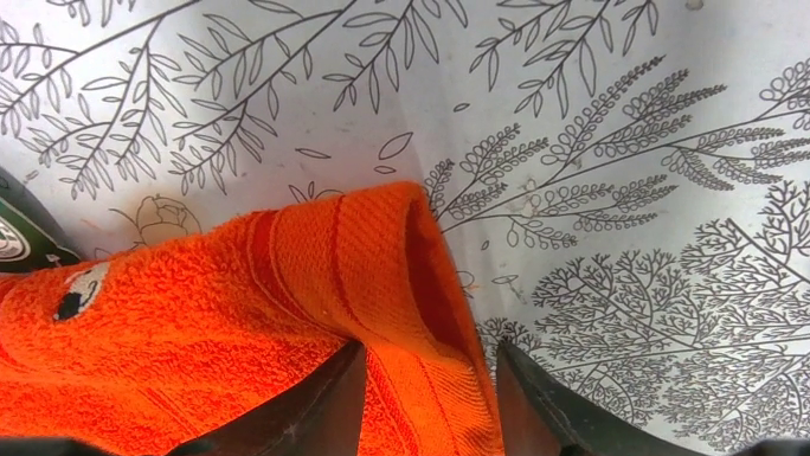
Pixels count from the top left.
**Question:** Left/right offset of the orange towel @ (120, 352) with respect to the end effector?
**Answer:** Just about 8.2 centimeters to the left.

